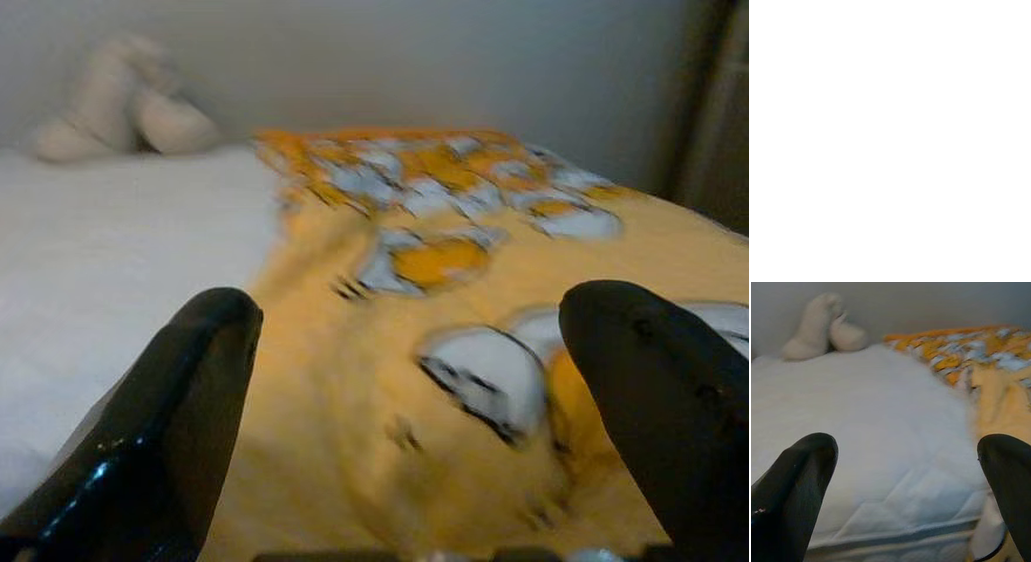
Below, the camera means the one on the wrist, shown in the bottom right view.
Distance, the spot at pixel (932, 376) to the spot at pixel (784, 382)?
[1] 58 cm
[2] 37 cm
[3] 24 cm
=> 1
How far is the spot at pixel (955, 370) from the spot at pixel (901, 472)?
[1] 92 cm
[2] 133 cm
[3] 63 cm
[4] 43 cm
=> 4
Estimate depth: the spot at pixel (1015, 489).
[1] 3 cm
[2] 5 cm
[3] 4 cm
[4] 8 cm
=> 4
